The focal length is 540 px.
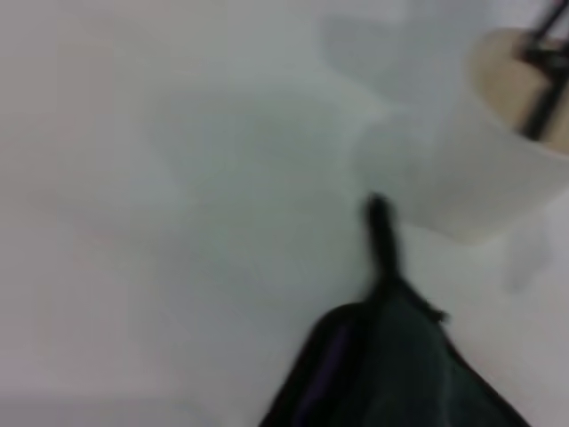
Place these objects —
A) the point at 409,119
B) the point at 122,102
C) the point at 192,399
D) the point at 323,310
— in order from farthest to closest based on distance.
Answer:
the point at 409,119 → the point at 122,102 → the point at 323,310 → the point at 192,399

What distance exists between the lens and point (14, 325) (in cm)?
20.2

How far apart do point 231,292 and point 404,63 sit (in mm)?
184

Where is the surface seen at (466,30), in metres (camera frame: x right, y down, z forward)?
(0.122, -0.121, 0.356)

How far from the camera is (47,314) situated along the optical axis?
8.13 inches

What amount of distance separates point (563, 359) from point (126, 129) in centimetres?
22.6

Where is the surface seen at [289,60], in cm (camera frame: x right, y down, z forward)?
(0.6, -8.7, 30.5)

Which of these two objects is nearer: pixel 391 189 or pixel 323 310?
pixel 323 310

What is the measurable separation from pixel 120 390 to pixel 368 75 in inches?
8.45

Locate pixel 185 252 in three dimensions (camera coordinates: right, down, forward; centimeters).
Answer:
(-4.0, 1.6, 23.2)

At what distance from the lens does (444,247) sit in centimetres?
26.3

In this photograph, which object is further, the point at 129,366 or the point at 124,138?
the point at 124,138

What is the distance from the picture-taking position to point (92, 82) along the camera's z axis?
0.267 meters

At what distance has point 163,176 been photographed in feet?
0.815

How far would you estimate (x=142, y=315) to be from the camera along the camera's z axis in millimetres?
214

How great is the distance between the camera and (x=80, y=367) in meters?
0.200

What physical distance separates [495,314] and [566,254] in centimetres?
6.0

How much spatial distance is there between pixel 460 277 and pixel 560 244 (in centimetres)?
6.5

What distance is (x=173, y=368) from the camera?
0.677 feet

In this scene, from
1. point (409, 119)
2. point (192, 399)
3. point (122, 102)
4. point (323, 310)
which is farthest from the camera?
point (409, 119)

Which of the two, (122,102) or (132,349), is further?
(122,102)

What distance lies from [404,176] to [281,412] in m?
0.136

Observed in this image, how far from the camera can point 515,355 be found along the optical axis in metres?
0.241
